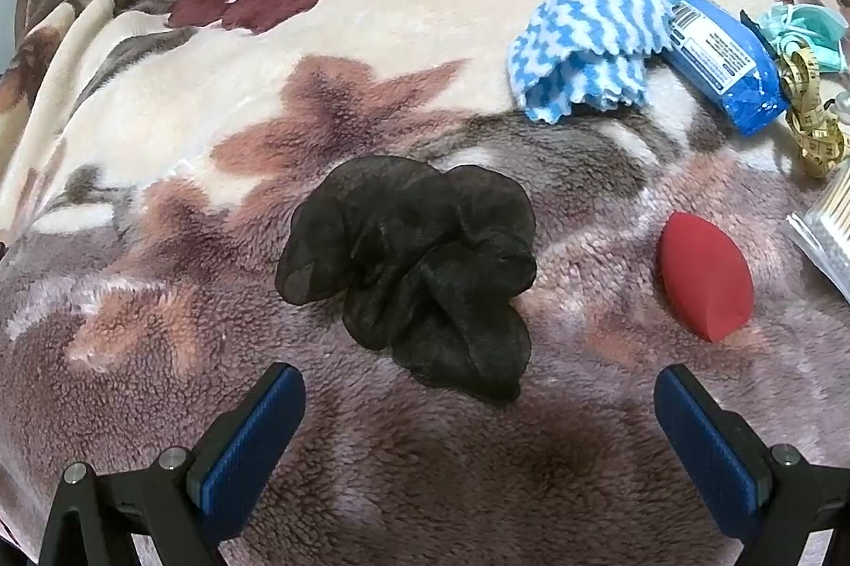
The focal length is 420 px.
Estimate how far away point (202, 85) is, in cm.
26.7
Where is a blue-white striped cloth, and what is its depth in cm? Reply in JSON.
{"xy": [587, 41], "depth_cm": 17.4}
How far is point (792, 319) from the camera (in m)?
0.158
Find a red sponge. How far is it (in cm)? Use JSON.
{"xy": [705, 275], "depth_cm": 15.7}
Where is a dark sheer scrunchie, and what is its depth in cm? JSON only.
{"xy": [411, 268], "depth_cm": 12.9}
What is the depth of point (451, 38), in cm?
27.3
